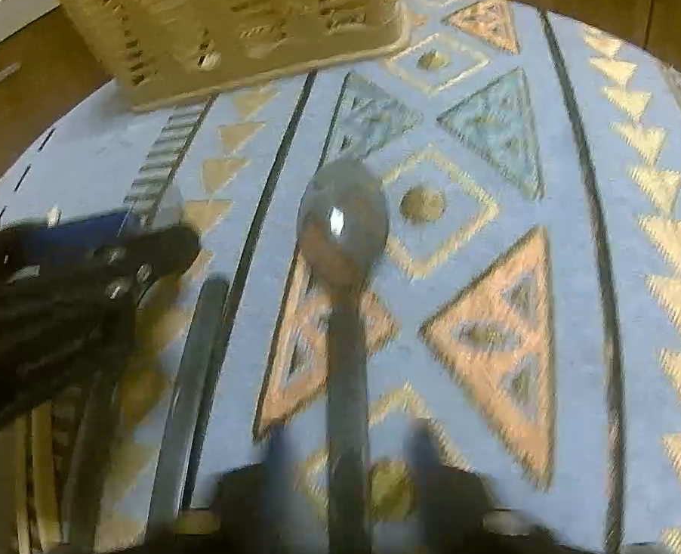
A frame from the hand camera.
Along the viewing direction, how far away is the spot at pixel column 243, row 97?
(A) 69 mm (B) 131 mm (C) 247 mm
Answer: C
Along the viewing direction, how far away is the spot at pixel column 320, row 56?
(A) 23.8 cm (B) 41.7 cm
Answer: A
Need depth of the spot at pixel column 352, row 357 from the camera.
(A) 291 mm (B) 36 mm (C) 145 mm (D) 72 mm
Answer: C
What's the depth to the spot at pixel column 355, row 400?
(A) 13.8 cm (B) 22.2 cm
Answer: A
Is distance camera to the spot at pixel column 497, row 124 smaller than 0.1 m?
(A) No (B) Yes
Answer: A
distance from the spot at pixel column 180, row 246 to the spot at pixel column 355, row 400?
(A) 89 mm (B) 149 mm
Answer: A
